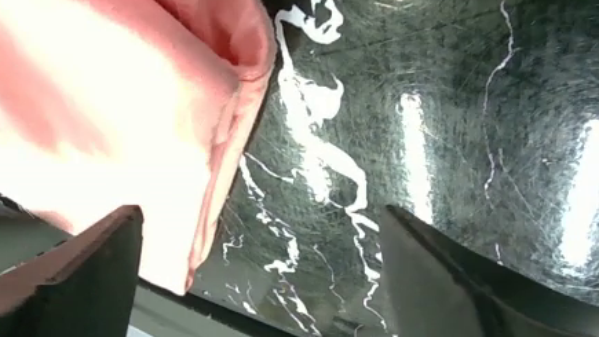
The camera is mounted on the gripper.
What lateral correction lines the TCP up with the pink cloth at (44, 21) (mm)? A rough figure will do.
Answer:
65 to the left
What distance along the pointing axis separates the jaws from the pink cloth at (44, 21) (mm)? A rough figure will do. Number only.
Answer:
53
